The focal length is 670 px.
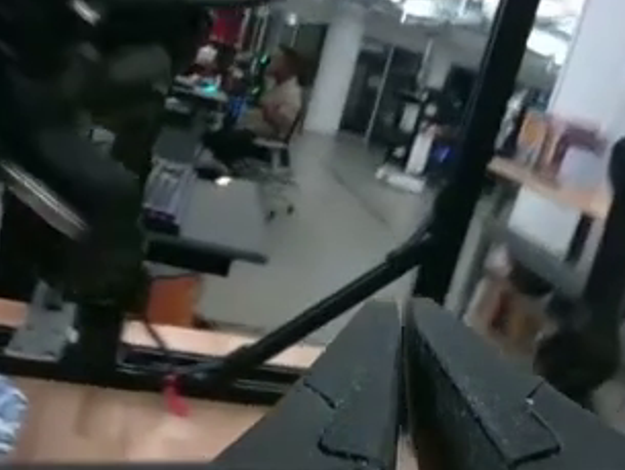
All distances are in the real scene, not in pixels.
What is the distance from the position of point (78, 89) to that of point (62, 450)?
424 mm

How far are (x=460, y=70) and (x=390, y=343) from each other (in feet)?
17.23

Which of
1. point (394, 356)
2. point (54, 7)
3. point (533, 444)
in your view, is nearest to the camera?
point (533, 444)

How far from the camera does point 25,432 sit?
62.8 centimetres

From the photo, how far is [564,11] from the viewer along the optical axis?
4041 millimetres

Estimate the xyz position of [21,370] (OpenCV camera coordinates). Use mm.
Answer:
(-304, 141, 713)

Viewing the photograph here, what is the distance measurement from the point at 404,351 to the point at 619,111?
390.1 cm

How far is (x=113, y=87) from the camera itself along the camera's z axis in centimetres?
33.5

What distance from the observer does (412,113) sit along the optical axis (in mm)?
5149

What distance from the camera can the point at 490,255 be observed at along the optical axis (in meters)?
3.56

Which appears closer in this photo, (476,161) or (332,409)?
(332,409)

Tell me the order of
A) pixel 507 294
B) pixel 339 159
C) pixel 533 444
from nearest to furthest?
pixel 533 444, pixel 507 294, pixel 339 159

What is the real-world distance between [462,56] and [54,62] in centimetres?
507.7

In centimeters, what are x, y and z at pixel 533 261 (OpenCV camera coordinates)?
(105.3, 12.5, 311.1)

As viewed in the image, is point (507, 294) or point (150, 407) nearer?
point (150, 407)

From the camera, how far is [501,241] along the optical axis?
3.38m

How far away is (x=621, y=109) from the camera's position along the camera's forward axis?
3.54 metres

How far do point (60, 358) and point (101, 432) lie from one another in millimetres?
112

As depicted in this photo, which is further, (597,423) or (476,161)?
(476,161)

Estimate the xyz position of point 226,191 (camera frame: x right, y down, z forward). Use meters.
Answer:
(-0.190, -0.097, 1.495)

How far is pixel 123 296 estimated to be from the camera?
72.3cm

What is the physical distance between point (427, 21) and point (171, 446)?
4.84 m

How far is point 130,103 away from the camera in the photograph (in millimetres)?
349
